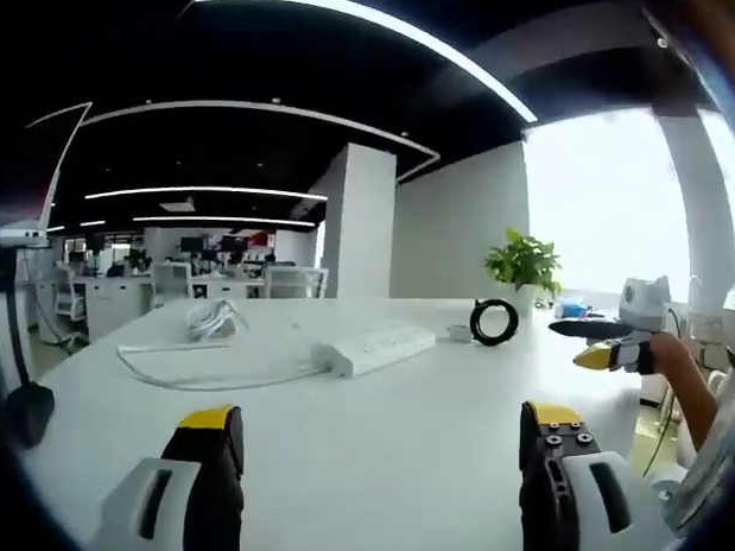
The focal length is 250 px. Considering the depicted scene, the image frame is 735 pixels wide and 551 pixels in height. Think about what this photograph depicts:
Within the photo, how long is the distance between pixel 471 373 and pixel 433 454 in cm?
18.8

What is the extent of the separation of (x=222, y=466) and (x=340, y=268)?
288.9 cm

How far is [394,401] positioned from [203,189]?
5483 mm

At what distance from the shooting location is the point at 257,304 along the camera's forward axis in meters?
0.824

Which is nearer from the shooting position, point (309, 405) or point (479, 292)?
point (309, 405)

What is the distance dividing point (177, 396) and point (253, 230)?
573.8cm

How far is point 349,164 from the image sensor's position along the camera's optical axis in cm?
293.0

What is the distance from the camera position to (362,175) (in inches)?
118.43

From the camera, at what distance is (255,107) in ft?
7.019

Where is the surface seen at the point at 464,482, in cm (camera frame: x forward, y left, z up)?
(10.8, -6.0, -12.9)

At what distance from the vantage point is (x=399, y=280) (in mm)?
3895

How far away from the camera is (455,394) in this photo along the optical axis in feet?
0.788

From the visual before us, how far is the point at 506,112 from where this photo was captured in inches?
79.97

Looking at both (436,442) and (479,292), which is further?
(479,292)

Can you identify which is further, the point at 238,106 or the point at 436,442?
the point at 238,106

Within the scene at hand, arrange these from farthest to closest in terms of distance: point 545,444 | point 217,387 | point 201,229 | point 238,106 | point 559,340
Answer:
point 201,229 → point 238,106 → point 559,340 → point 217,387 → point 545,444

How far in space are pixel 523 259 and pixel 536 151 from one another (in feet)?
6.623

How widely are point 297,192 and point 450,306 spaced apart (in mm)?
4536

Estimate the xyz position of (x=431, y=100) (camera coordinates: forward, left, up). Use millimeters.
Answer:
(2178, -668, 1912)

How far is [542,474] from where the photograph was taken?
4.2 cm

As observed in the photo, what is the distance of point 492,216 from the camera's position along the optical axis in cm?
248.2

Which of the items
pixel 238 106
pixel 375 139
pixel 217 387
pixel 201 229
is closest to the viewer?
pixel 217 387

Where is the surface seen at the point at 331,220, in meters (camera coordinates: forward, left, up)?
(3.182, 0.461, 0.715)
